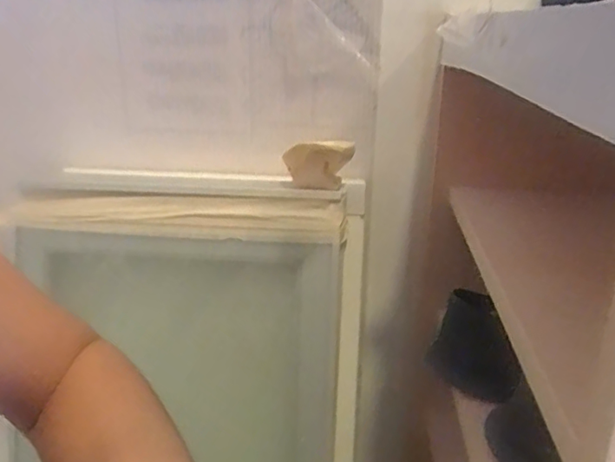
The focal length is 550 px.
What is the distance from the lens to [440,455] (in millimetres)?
722

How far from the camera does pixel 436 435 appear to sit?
0.727m

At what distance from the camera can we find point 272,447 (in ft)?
1.962

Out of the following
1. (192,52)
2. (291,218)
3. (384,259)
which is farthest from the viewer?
(384,259)

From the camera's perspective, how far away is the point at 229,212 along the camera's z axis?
0.599 meters

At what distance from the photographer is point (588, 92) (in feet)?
0.856

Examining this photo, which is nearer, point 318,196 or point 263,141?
point 318,196

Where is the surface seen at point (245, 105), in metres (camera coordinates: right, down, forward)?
(-0.074, -0.152, 0.665)

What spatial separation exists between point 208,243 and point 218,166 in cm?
12.2

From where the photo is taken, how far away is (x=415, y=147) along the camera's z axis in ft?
2.335

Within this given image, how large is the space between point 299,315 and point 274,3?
347mm

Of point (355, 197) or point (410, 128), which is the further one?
point (410, 128)

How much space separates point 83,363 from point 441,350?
1.131 feet

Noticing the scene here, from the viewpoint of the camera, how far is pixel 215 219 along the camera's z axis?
60.2cm

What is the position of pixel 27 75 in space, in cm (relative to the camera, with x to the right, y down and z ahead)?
(-34.0, -18.9, 66.8)

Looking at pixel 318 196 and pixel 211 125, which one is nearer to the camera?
pixel 318 196

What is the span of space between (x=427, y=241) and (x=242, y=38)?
1.124 ft

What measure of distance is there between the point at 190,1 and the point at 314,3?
0.142 metres

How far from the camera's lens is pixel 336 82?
0.633 m

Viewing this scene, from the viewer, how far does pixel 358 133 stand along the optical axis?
66.7 centimetres

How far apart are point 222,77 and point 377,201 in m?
0.283

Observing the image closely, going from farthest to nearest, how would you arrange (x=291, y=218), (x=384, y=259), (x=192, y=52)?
(x=384, y=259) → (x=192, y=52) → (x=291, y=218)

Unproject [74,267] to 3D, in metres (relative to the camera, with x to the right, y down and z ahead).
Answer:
(-0.264, 0.042, 0.622)
